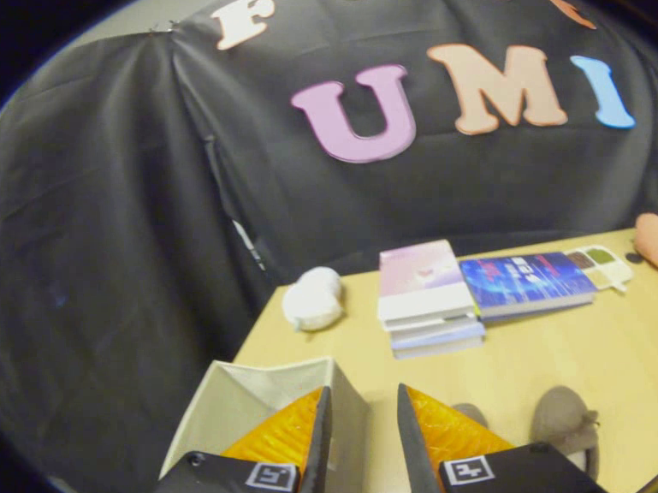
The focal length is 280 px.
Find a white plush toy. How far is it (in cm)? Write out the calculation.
Location: (312, 310)
Opposite edges: (282, 301), (341, 297)
Apparent size = sqrt((341 - 282)^2 + (301 - 297)^2) = 59 px
True size: about 13.9 cm
Distance from the camera = focal length * true size / apparent size = 280 * 13.9 / 59 = 66.0 cm
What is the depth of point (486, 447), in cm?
7.8
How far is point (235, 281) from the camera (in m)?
0.860
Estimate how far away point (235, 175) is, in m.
0.816
